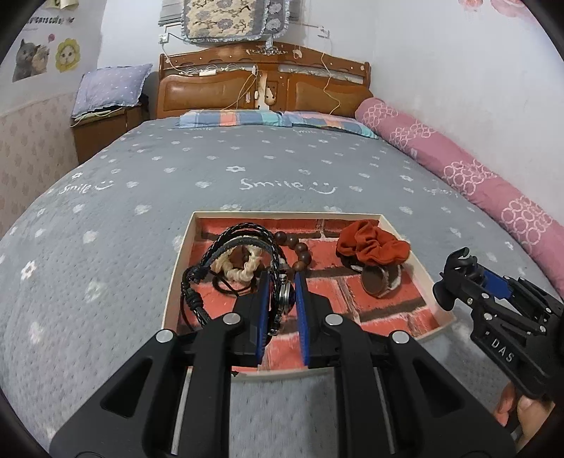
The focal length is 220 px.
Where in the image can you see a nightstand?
(102, 130)

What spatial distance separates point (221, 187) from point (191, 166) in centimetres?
19.0

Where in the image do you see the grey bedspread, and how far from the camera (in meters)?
[247,169], 0.587 meters

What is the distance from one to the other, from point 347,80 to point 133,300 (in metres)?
2.040

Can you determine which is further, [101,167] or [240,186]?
[101,167]

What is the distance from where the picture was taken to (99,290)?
0.208m

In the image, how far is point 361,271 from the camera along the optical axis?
11.40 inches

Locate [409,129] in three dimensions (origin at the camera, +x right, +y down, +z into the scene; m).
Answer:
(0.782, -0.580, 1.078)

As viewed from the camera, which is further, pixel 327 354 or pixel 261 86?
pixel 261 86

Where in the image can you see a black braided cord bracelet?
[240, 236]

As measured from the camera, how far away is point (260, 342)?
65 mm

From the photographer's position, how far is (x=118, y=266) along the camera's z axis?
0.820 feet

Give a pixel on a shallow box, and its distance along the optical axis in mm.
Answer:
(180, 254), 245 mm

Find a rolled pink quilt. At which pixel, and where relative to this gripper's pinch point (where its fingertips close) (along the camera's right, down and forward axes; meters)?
(458, 166), offset (0.789, -0.295, 0.578)

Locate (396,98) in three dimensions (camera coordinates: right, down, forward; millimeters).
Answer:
(866, -949, 1279)

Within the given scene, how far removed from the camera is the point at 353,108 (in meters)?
1.518

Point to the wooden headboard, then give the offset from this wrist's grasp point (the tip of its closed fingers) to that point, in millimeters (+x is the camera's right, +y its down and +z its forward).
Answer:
(264,85), offset (-130, -1094, 1282)

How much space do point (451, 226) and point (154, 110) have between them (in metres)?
1.970

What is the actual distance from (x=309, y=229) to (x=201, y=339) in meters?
0.315

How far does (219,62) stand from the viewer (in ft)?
4.344

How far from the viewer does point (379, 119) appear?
1.277 metres

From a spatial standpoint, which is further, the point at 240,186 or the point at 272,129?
the point at 272,129

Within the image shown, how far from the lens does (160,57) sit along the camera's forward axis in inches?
46.01
